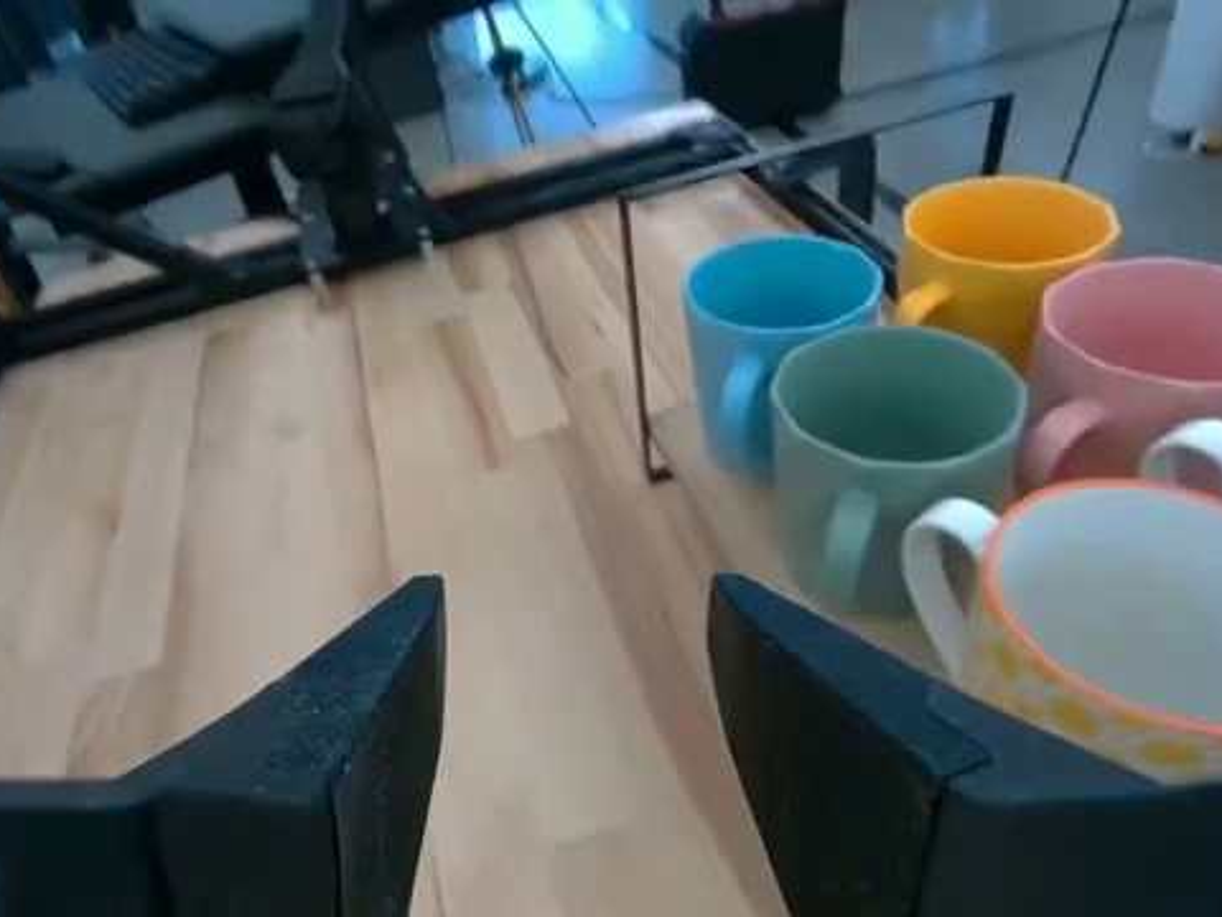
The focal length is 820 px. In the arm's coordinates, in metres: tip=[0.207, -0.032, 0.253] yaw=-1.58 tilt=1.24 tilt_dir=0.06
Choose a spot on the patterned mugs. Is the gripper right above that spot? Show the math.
Patterned mugs: pixel (1126, 612)
Going straight down, the gripper lands: below the picture
Offset right in the picture ≈ 0.142 m
Offset up in the picture ≈ 0.076 m
Picture right, in the arm's axes = (cos(yaw), sin(yaw)) = (cos(-1.58), sin(-1.58)) = (-0.009, -1.000)
Picture up, in the arm's axes = (-sin(yaw), cos(yaw)) = (1.000, -0.009)
Move = offset right × picture right + offset up × picture up = 0.142 × (-0.009, -1.000) + 0.076 × (1.000, -0.009) = (0.075, -0.143) m
New position = tip + move = (0.207, -0.032) + (0.075, -0.143) = (0.282, -0.175) m
Length of the move = √(0.075² + (-0.143)²) = 0.161 m
Lined up (within 0.02 m)? 0.161 ≥ 0.02, so no
